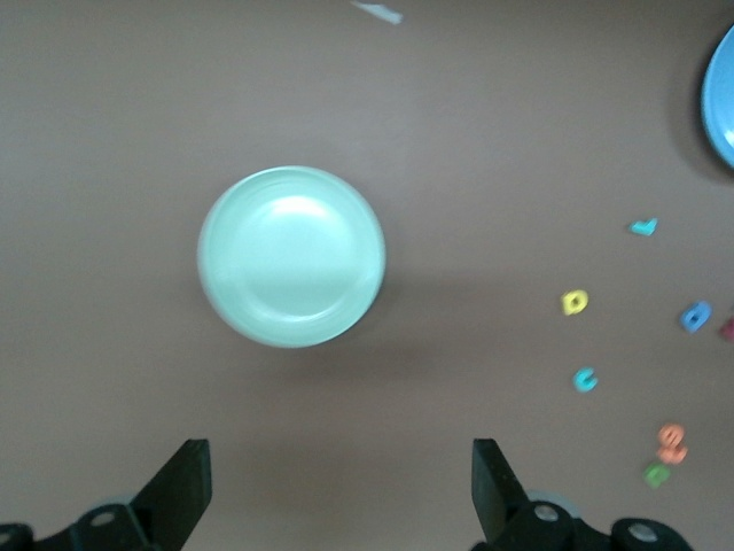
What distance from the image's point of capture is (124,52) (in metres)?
0.472

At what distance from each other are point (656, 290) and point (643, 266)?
3.5 cm

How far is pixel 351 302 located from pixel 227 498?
301mm

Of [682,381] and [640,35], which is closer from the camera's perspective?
[640,35]

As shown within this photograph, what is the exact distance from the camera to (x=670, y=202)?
0.515 m

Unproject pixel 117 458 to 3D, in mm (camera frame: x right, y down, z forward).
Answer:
(-313, 220, 545)

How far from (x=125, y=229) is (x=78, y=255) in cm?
6.4

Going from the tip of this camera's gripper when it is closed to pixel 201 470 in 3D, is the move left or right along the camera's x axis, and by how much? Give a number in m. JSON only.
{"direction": "left", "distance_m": 0.045}

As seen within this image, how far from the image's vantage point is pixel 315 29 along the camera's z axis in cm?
47.4

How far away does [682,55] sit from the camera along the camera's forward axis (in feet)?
1.605

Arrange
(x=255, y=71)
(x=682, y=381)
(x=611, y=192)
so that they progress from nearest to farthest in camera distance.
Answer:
(x=255, y=71), (x=611, y=192), (x=682, y=381)

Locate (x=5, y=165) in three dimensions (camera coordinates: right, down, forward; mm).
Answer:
(-403, -126, 486)

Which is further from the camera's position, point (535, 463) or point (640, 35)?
point (535, 463)

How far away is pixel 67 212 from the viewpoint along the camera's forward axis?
49.6 centimetres

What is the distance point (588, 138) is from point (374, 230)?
26.6 cm

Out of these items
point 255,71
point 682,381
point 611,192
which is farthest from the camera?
point 682,381

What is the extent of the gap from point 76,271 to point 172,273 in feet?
0.362

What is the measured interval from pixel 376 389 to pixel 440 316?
0.390 feet

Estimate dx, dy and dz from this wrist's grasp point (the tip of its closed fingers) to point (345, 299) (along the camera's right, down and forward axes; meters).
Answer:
(-0.018, -0.041, 0.348)

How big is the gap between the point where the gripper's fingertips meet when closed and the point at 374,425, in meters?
0.402

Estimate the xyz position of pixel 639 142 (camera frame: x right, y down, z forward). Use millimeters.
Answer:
(307, -157, 503)

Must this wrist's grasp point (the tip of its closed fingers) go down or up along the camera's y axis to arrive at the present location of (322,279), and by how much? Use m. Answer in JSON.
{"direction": "up", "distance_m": 0.063}

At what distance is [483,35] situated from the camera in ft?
1.576

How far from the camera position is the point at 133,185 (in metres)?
0.494

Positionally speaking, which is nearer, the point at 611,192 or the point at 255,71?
the point at 255,71

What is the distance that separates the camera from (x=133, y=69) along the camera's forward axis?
475mm

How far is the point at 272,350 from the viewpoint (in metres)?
0.530
